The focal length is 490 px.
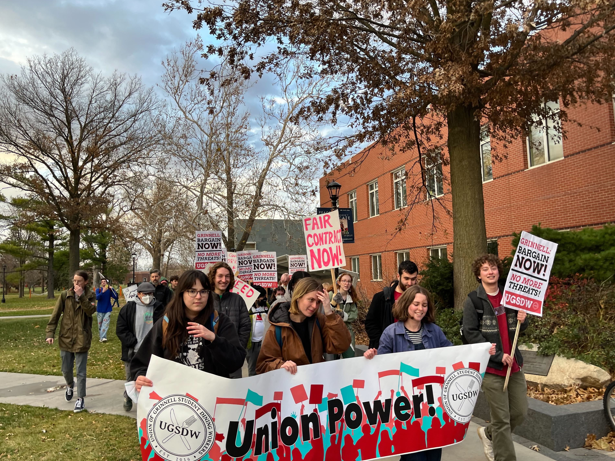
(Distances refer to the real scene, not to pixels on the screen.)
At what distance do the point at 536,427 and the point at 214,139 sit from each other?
67.4ft

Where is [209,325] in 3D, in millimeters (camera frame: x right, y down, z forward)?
(-709, 687, 3527)

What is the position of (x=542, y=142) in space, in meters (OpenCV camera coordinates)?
(7.15, -2.66, 14.87)

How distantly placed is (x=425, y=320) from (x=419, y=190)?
8.90 meters

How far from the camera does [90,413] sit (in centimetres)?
720

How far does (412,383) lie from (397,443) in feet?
1.64

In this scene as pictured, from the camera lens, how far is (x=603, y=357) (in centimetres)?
690

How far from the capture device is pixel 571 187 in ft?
44.6

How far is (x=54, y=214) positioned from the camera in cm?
2733

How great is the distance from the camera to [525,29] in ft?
24.3

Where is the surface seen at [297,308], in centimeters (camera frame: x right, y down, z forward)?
(-8, 62, 390)

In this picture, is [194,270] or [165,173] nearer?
[194,270]

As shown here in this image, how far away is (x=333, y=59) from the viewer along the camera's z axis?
38.2 feet

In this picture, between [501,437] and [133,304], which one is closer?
[501,437]

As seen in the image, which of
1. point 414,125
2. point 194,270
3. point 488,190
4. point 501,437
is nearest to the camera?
point 194,270

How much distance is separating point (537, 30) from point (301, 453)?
30.9 feet

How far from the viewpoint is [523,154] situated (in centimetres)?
1581

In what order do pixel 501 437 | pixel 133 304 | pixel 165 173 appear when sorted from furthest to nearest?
pixel 165 173
pixel 133 304
pixel 501 437

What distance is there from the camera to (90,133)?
2904cm

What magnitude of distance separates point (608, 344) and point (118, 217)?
101 feet

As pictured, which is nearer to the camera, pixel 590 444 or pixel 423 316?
pixel 423 316

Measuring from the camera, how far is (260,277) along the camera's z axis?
11.9 m

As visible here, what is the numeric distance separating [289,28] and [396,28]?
97.2 inches
